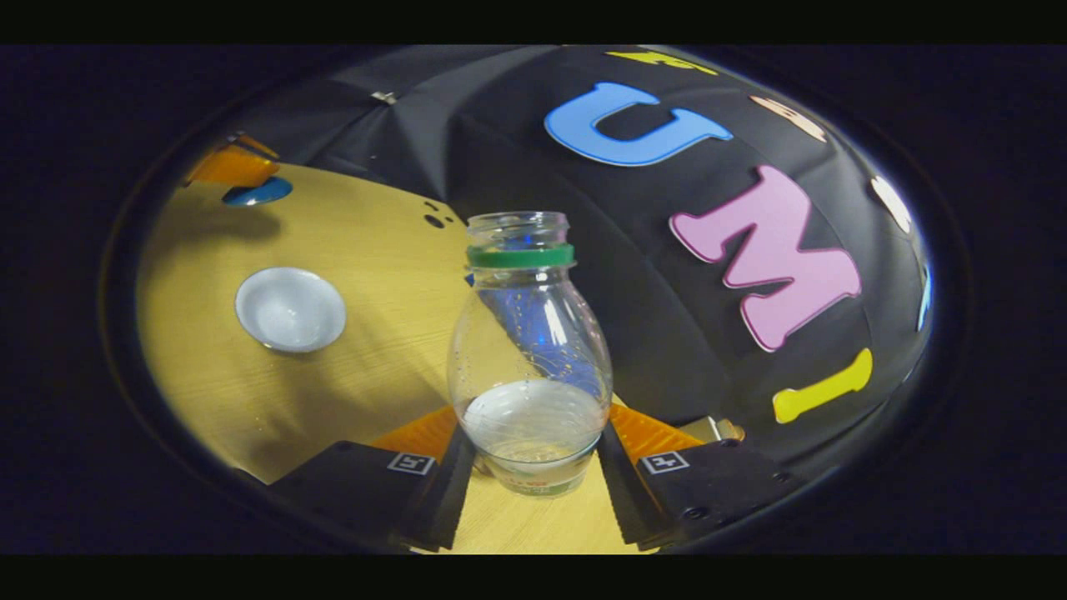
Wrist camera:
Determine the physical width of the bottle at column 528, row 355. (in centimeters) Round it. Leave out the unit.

6

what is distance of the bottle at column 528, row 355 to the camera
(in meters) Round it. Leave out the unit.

0.09

